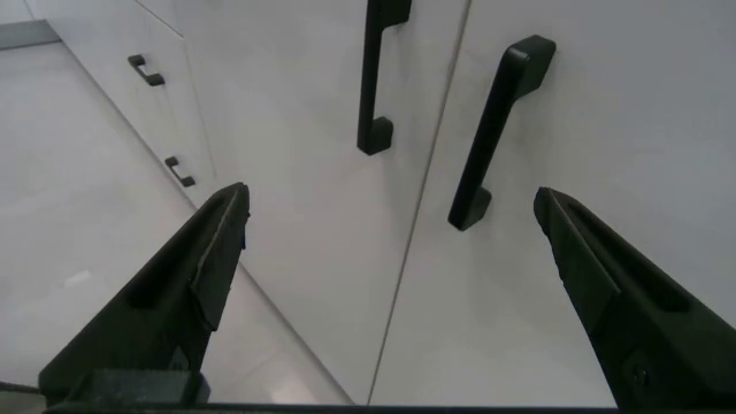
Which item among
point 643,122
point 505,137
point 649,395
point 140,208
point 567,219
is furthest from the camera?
point 140,208

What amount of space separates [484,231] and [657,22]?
133 millimetres

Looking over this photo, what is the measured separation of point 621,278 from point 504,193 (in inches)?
5.14

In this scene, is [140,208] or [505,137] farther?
[140,208]

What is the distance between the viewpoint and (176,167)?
0.836m

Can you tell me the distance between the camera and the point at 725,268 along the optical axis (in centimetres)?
14.6

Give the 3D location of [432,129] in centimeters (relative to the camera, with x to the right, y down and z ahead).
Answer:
(4.1, -4.6, 22.9)

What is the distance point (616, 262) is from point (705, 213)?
0.091 meters

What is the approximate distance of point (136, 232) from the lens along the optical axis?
918 mm

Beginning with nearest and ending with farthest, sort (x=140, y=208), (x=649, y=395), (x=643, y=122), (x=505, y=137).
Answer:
1. (x=649, y=395)
2. (x=643, y=122)
3. (x=505, y=137)
4. (x=140, y=208)

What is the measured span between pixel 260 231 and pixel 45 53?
5.256ft

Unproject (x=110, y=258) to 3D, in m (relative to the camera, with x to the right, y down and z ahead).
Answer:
(-0.588, 0.125, 0.865)

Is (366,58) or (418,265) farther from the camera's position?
(418,265)

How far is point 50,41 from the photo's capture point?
4.974ft

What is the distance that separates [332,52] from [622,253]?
9.05 inches

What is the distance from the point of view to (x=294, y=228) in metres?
0.460

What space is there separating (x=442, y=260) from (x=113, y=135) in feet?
4.152

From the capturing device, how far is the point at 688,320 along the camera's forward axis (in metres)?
0.072

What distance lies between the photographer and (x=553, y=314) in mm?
219

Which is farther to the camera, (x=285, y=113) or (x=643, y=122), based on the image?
(x=285, y=113)

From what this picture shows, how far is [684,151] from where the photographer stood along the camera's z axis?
0.140 m

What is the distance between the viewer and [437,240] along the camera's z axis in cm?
27.0

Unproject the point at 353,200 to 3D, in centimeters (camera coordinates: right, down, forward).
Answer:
(-1.1, -0.3, 33.2)
